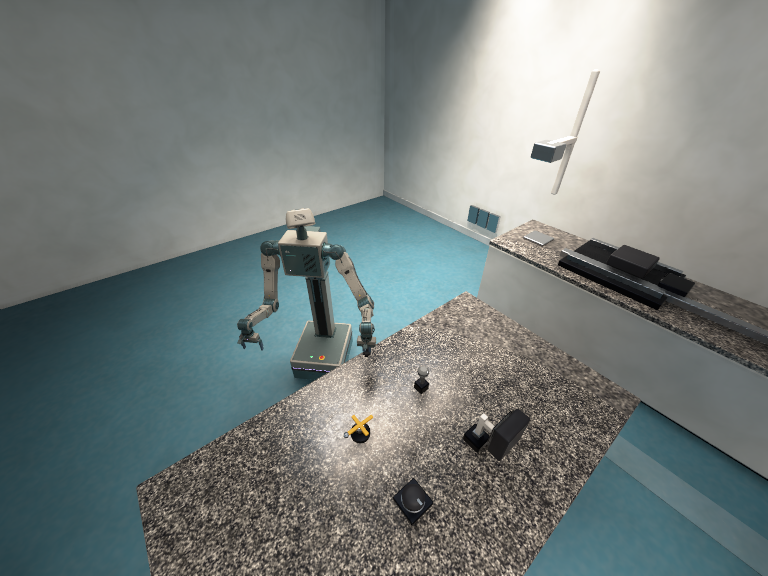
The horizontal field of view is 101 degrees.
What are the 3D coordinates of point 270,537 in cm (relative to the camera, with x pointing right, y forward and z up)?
(-46.9, 130.6, -103.0)

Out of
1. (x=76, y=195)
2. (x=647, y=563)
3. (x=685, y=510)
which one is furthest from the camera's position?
(x=76, y=195)

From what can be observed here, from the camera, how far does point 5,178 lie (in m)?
3.122

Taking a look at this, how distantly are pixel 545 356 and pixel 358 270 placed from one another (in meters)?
2.651

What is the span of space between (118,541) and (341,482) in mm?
1608

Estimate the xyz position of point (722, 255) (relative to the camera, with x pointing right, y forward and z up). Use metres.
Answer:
(3.013, 2.814, 0.289)

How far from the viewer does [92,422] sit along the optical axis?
2513mm

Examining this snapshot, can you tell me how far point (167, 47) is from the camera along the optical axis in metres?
3.394

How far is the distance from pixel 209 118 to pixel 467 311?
12.857 feet

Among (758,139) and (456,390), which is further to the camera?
(758,139)

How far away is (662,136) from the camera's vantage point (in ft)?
9.269

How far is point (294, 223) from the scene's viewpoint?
6.521ft

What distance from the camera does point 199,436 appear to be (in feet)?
7.969

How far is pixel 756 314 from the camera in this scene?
2338 millimetres

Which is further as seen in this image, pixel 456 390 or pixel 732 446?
pixel 732 446

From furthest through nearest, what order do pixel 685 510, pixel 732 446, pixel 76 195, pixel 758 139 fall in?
pixel 76 195
pixel 758 139
pixel 732 446
pixel 685 510

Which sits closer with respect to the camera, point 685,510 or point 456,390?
point 456,390

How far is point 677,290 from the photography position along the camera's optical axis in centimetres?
238.0

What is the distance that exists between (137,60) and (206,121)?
0.787 m

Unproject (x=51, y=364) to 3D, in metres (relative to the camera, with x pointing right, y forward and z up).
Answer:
(-3.113, 2.960, -0.716)

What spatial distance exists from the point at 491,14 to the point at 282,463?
470.9 cm

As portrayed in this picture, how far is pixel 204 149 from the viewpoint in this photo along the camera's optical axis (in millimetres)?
4050

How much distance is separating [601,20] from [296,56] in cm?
346.3
